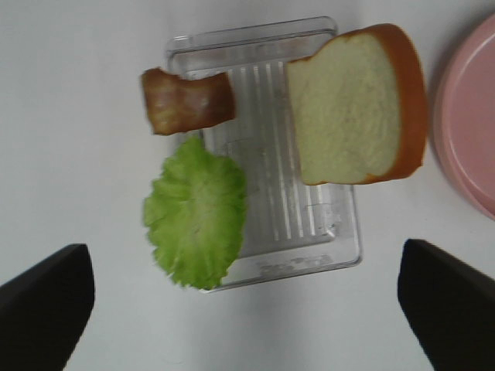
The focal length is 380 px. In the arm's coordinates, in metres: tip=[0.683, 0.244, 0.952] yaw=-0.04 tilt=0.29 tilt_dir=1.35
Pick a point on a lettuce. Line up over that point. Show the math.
Lettuce: at (195, 206)
Where the gripper would land: (227, 185)
Offset right in the image ≈ -0.026 m
Offset up in the image ≈ -0.012 m
Image right, in the arm's axes = (cos(yaw), sin(yaw)) = (cos(-0.04), sin(-0.04)) = (0.999, -0.040)
Image up, in the arm's axes = (-sin(yaw), cos(yaw)) = (0.040, 0.999)
Move = offset right × image right + offset up × image up = -0.026 × (0.999, -0.040) + (-0.012) × (0.040, 0.999) = (-0.026, -0.011) m
Target = tip + move = (0.683, 0.244) + (-0.026, -0.011) = (0.657, 0.233) m
Length of the move = √((-0.026)² + (-0.011)²) = 0.028 m
Lined up before the move (within 0.02 m)? 0.028 ≥ 0.02, so no
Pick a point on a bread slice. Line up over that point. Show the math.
Bread slice: at (358, 96)
Where the gripper would land: (227, 185)
Offset right in the image ≈ 0.077 m
Offset up in the image ≈ 0.069 m
Image right, in the arm's axes = (cos(yaw), sin(yaw)) = (cos(-0.04), sin(-0.04)) = (0.999, -0.040)
Image up, in the arm's axes = (-sin(yaw), cos(yaw)) = (0.040, 0.999)
Move = offset right × image right + offset up × image up = 0.077 × (0.999, -0.040) + 0.069 × (0.040, 0.999) = (0.080, 0.066) m
Target = tip + move = (0.683, 0.244) + (0.080, 0.066) = (0.763, 0.310) m
Length of the move = √(0.080² + 0.066²) = 0.104 m
Lined up before the move (within 0.02 m)? 0.104 ≥ 0.02, so no
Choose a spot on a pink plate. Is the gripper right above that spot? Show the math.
Pink plate: at (465, 110)
Where the gripper would land: (227, 185)
Offset right in the image ≈ 0.210 m
Offset up in the image ≈ 0.070 m
Image right, in the arm's axes = (cos(yaw), sin(yaw)) = (cos(-0.04), sin(-0.04)) = (0.999, -0.040)
Image up, in the arm's axes = (-sin(yaw), cos(yaw)) = (0.040, 0.999)
Move = offset right × image right + offset up × image up = 0.210 × (0.999, -0.040) + 0.070 × (0.040, 0.999) = (0.213, 0.062) m
Target = tip + move = (0.683, 0.244) + (0.213, 0.062) = (0.896, 0.306) m
Length of the move = √(0.213² + 0.062²) = 0.222 m
Lined up (within 0.02 m)? 0.222 ≥ 0.02, so no
